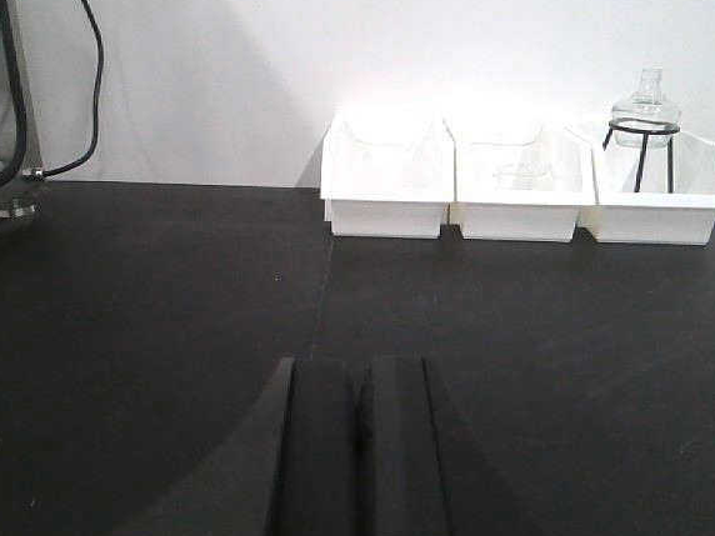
Operator: camera to the point at (613, 379) distance pls
(in mm)
Robot: about 476mm
Operator: Next: the point at (285, 9) or the point at (18, 330), which is closer to the camera?
Robot: the point at (18, 330)
Operator: Need depth of the point at (525, 467) from the camera. (in mm)
Robot: about 385mm
Operator: Estimate the camera's range to the point at (355, 322). (in mm)
Robot: about 548mm
Operator: Where along the depth axis is the point at (689, 475), counting from the camera? (in mm)
Robot: about 383mm
Operator: What's the spatial distance between the point at (18, 330) and the point at (355, 322)? (in mm)
Robot: about 282mm
